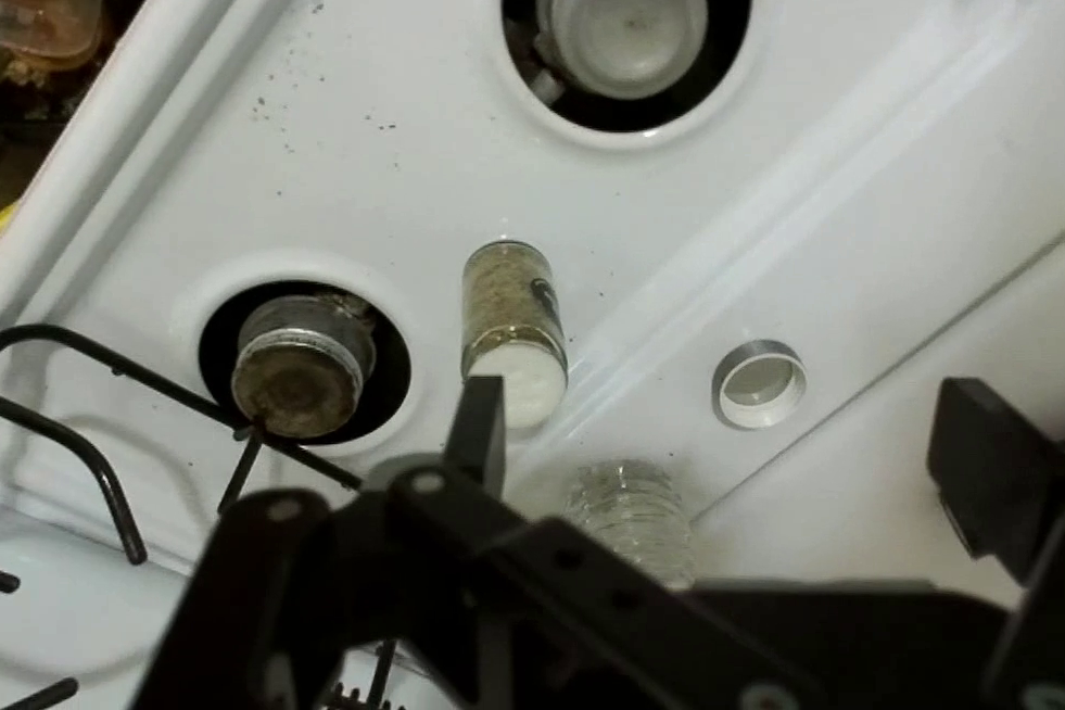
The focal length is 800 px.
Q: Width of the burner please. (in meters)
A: Around 0.064 m.
